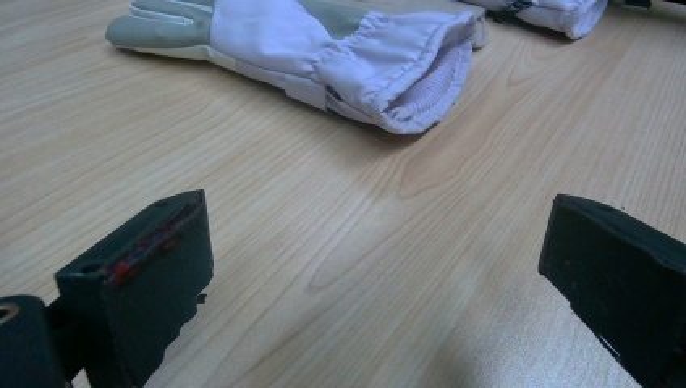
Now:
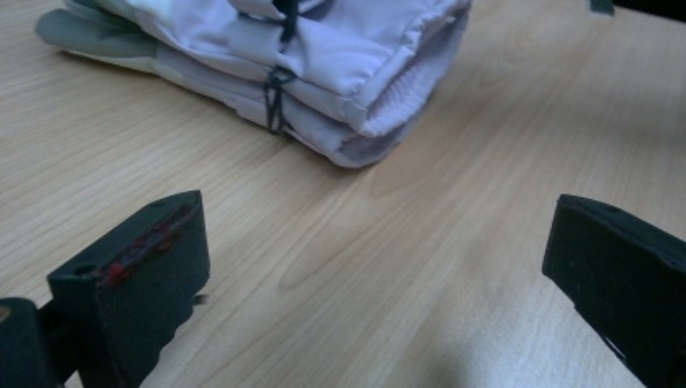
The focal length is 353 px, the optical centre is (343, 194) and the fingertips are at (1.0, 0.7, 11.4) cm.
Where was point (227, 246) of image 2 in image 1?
[258, 246]
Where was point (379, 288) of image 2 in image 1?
[408, 290]
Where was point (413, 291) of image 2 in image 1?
[443, 294]
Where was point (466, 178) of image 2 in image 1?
[496, 179]
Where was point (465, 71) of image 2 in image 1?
[492, 70]
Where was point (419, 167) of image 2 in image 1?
[448, 168]
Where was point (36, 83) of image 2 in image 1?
[98, 83]
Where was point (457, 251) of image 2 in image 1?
[487, 253]
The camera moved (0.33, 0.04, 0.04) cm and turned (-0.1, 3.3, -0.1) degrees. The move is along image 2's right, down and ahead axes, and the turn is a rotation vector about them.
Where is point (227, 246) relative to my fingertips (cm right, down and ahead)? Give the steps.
Match in image 1: (258, 246)
Lens distortion: small
Without the rotation = (258, 246) rotated by (0.1, -3.3, 0.1) degrees = (236, 246)
Disparity in x = 236 - 227 = 9 px, too small to triangulate
Depth by eye ≈ 14.0 cm
Right of the camera = (x - centre x) × depth / focal length = (227 - 343) × 14.0 / 353 = -4.6 cm
Down from the camera = (y - centre y) × depth / focal length = (246 - 194) × 14.0 / 353 = 2.1 cm
From the fingertips = (right, down, depth) - fingertips = (-4.6, 2.1, 14.0) - (1.0, 0.7, 11.4) = (-5.6, 1.4, 2.6) cm
Between the fingers? no
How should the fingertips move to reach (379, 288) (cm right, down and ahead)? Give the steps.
Match in image 1: (408, 290)
Lens distortion: small
Without the rotation = (408, 290) rotated by (0.1, -3.3, 0.1) degrees = (387, 289)
Disparity in x = 387 - 379 = 8 px, too small to triangulate
Depth by eye ≈ 13.1 cm
Right of the camera = (x - centre x) × depth / focal length = (379 - 343) × 13.1 / 353 = 1.3 cm
Down from the camera = (y - centre y) × depth / focal length = (288 - 194) × 13.1 / 353 = 3.5 cm
From the fingertips = (right, down, depth) - fingertips = (1.3, 3.5, 13.1) - (1.0, 0.7, 11.4) = (0.3, 2.8, 1.7) cm
Between the fingers? no
